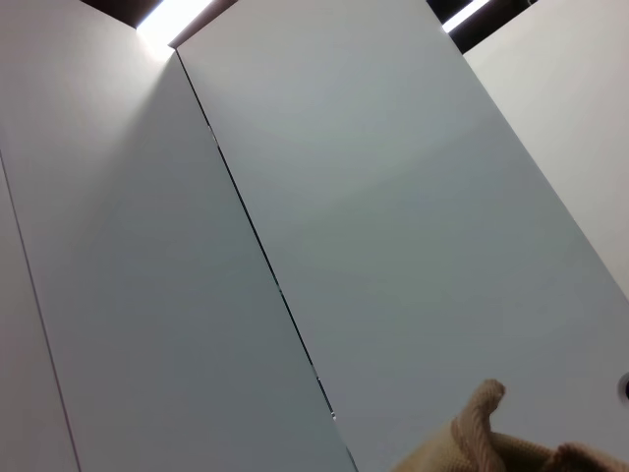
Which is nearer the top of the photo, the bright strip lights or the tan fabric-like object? The bright strip lights
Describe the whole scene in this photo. Large, smooth, pale grey panels fill most of the view, with thin slanting seams between them. Bright strips of light show against dark gaps at the top. A tan, fabric-like object pokes in at the bottom, and part of a small dark round thing shows at the right edge.
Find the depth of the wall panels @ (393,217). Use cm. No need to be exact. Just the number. 90
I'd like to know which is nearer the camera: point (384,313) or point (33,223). point (33,223)
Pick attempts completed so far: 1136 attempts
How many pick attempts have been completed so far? 1136 pick attempts have been completed so far.
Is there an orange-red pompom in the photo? No, there is no orange-red pompom in view.
